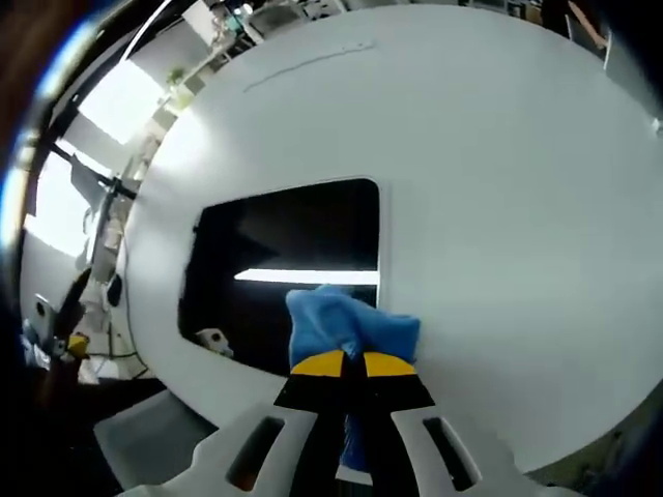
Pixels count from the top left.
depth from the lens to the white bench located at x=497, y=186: 5.3 in
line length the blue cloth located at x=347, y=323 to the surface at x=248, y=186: 7.4 in
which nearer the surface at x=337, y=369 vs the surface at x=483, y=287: the surface at x=337, y=369
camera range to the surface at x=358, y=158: 7.1 in
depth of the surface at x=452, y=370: 4.4 in
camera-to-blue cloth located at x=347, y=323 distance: 4.4 in
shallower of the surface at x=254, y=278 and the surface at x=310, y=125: the surface at x=254, y=278
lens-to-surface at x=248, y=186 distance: 8.6 in
